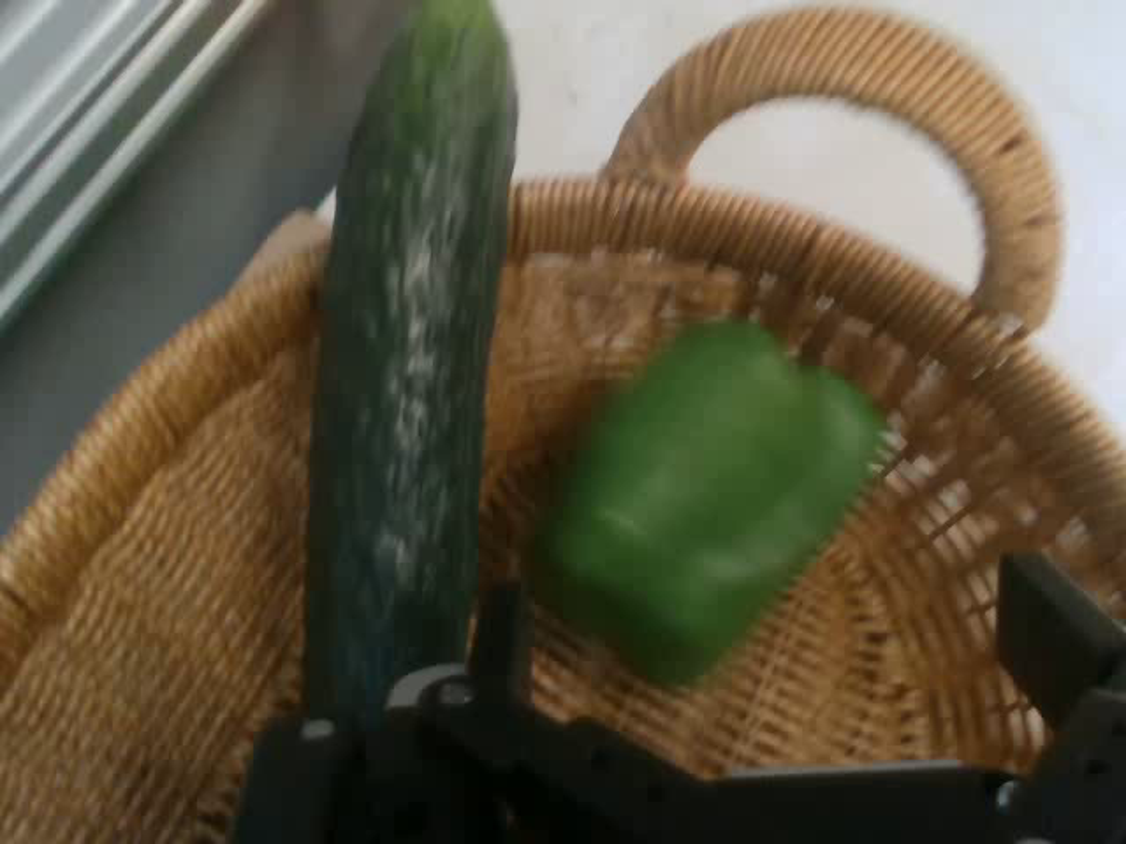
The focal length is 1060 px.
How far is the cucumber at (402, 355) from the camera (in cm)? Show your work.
Actual size ≈ 3.5 cm
Edges: (321, 348), (486, 363)
Size in pixels = sqrt((486 - 321)^2 + (363 - 348)^2) = 166 px
Depth = focal length * actual size / size in pixels = 1060 * 3.5 / 166 = 22.3 cm
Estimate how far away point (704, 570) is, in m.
0.253
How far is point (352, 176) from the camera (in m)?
0.231
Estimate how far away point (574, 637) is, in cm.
28.8
